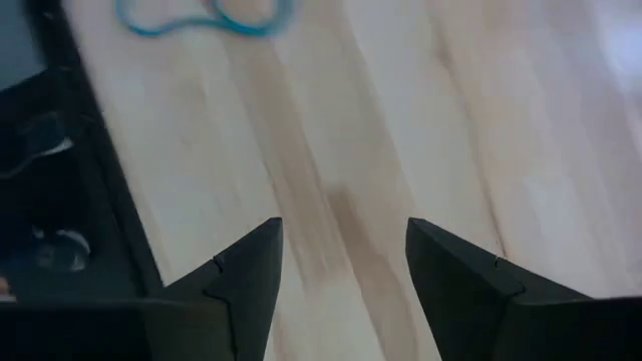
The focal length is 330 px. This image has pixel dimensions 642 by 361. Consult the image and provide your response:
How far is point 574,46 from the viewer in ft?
0.605

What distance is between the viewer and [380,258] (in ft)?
0.587

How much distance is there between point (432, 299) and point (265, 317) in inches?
1.76

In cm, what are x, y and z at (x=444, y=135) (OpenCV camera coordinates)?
(7.0, -2.4, 18.1)

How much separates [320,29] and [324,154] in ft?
0.224

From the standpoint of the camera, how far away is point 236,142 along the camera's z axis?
0.175 m

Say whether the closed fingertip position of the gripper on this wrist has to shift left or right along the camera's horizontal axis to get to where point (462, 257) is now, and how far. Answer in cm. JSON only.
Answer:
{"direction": "right", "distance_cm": 2.3}

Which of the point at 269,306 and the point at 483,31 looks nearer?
the point at 269,306

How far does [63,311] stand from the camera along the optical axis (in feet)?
0.112

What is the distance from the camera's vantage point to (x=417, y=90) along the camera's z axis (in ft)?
0.590

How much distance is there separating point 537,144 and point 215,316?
0.645 ft

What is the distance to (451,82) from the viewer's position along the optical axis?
0.181m

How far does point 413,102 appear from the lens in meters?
0.180

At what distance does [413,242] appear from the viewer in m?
0.100

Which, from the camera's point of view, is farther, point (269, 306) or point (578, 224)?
point (578, 224)

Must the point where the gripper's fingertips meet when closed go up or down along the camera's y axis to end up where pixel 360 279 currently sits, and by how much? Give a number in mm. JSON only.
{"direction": "down", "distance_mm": 36}

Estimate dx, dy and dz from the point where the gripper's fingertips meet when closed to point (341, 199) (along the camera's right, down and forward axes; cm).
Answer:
(0.2, -0.8, 6.9)

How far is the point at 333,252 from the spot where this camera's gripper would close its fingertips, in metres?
0.072

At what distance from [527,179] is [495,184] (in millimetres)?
19

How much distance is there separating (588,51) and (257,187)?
20.3 cm

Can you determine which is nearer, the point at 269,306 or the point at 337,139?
the point at 269,306

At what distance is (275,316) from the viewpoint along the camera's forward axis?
0.578 feet

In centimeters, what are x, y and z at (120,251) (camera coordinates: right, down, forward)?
(-10.5, 3.8, 17.1)

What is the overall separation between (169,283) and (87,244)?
0.047m

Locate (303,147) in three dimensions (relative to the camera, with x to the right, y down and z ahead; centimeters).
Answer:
(-0.9, -1.7, 17.7)
